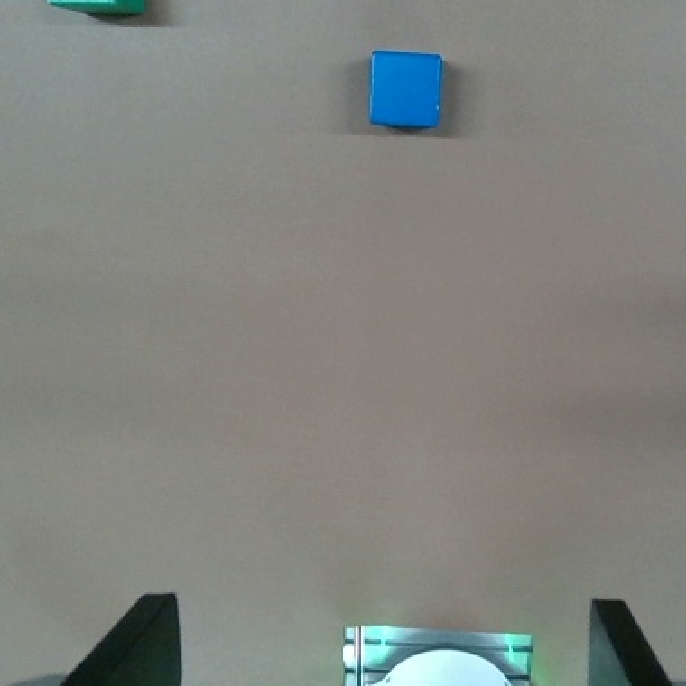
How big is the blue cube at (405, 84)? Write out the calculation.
True span ≈ 5.3 cm
Opposite edges: (403, 129), (407, 51)
Span in the image = √((407 − 403)² + (129 − 51)²) = 78 px
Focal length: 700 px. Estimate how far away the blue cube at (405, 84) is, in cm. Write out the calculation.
Depth = focal length × true span / span in the image = 700 × 5.3 / 78 = 47.6 cm
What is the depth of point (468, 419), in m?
0.643
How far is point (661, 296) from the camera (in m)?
0.601
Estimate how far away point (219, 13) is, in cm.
52.9
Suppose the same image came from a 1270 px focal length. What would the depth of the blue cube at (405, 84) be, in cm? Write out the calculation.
Depth = focal length × true span / span in the image = 1270 × 5.3 / 78 = 86.3 cm
